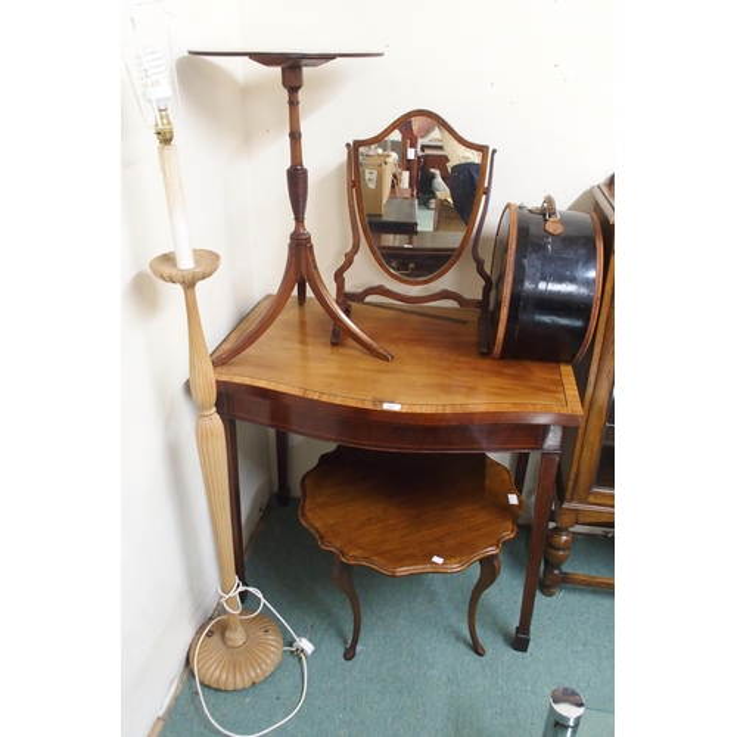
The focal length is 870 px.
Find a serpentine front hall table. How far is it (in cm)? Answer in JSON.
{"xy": [395, 398], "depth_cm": 191.7}
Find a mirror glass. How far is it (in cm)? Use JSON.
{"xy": [419, 195], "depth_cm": 212.3}
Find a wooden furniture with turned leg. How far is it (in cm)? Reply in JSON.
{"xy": [593, 429], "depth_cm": 215.7}
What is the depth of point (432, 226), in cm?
215.1
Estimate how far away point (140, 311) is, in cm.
181.9
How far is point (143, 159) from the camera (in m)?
1.772
